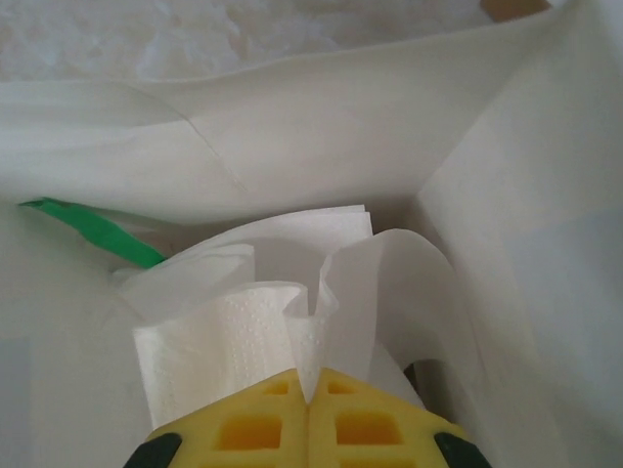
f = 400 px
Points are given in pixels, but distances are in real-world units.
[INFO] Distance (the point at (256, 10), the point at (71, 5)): 17.6 centimetres.
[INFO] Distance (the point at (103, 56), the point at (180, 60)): 7.3 centimetres.
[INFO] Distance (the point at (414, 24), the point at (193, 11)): 19.2 centimetres.
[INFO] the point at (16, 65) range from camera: 36.3 centimetres.
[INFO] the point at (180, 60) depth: 34.8 centimetres.
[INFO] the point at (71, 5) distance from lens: 36.7 centimetres.
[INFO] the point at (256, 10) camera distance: 34.8 centimetres.
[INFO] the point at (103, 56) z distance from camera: 35.5 centimetres.
